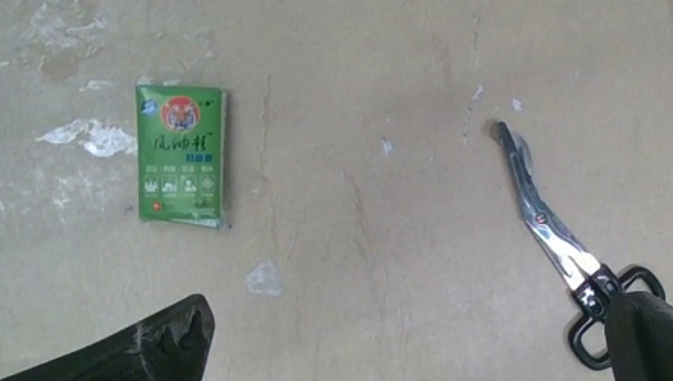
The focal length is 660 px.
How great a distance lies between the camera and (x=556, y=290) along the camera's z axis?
0.335 meters

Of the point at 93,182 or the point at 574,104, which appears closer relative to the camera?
the point at 93,182

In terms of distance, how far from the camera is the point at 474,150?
0.326m

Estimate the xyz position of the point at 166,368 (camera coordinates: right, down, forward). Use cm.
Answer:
(-3.1, 3.4, 13.1)

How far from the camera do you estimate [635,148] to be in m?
0.338

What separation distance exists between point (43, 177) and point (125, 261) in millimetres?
48

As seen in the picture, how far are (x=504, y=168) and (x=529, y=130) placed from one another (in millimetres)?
24

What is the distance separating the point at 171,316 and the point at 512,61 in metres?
0.243

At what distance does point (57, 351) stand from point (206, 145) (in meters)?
0.112

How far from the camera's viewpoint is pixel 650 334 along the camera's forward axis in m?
0.125

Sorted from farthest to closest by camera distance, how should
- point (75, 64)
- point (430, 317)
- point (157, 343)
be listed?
1. point (430, 317)
2. point (75, 64)
3. point (157, 343)

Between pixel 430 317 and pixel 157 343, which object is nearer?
pixel 157 343

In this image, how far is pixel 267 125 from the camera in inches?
12.35

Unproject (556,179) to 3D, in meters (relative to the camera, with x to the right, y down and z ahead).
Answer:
(0.116, -0.006, 0.332)

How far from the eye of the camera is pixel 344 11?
0.315m

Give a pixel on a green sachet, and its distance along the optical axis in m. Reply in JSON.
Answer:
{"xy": [180, 153], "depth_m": 0.289}

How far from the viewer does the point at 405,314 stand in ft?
1.067

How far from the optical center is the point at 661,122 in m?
0.339
